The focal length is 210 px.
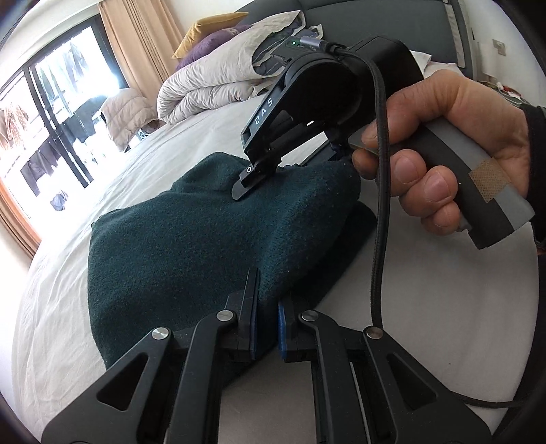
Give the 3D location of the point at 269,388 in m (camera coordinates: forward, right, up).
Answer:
(0.088, 0.001, -0.093)

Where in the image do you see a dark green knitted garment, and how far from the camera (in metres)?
[191,246], 0.136 metres

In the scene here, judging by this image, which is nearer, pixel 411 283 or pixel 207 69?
pixel 411 283

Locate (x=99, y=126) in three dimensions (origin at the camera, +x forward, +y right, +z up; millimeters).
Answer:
(2206, -2537, 1400)

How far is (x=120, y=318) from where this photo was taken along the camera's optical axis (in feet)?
0.331

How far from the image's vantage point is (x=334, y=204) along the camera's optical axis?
10.8cm

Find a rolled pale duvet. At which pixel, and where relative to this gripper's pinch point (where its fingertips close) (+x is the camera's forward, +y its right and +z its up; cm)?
(218, 79), offset (62.9, -20.8, 64.3)

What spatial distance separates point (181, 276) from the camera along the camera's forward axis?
12.4 cm

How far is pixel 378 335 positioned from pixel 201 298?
0.329 feet

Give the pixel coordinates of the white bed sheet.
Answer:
(444, 290)

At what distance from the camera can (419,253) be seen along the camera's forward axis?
113 mm

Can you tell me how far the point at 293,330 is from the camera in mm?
73

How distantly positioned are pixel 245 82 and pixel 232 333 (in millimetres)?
894

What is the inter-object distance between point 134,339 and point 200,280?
61 mm

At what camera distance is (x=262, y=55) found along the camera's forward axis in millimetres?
657

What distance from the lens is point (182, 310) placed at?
11.6 centimetres

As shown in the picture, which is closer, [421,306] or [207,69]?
[421,306]

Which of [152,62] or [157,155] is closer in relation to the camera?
[157,155]

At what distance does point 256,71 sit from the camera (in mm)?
659

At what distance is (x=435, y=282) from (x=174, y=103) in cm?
136.9
